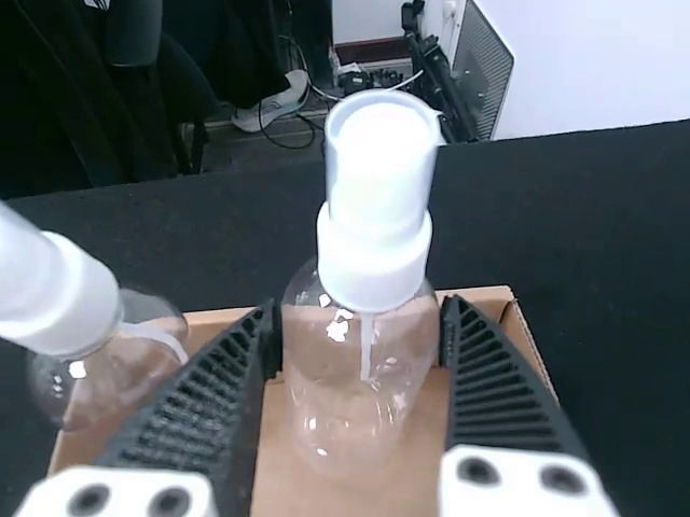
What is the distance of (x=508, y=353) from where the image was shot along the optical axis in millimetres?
108

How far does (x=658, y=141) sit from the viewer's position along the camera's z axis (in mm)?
308

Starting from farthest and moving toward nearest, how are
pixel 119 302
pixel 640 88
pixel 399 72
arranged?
pixel 399 72 → pixel 640 88 → pixel 119 302

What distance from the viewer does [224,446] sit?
89 mm

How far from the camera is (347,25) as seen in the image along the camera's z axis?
159.3 cm

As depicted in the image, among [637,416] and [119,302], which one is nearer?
[119,302]

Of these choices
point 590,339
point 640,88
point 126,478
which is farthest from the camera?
point 640,88

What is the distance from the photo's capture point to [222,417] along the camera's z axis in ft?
0.314

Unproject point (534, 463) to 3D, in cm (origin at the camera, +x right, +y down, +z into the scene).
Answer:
(3.1, 3.4, 7.9)

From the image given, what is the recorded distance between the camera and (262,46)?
1338 mm

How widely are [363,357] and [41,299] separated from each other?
0.238ft

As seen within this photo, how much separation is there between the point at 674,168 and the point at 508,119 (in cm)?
80.8

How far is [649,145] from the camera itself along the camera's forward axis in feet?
1.002

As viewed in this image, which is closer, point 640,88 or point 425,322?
point 425,322

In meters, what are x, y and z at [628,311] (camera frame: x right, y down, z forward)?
(0.138, 0.029, 0.235)

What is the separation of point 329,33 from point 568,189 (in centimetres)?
150.7

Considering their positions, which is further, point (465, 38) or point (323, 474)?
point (465, 38)

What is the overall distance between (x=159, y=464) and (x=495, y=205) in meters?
0.237

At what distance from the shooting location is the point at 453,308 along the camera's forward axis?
12.6 centimetres

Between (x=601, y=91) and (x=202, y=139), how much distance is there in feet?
3.266

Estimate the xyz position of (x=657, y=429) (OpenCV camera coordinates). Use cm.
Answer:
(13.1, 7.3, 20.1)

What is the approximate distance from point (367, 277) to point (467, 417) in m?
0.034

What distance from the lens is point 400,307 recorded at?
116 millimetres
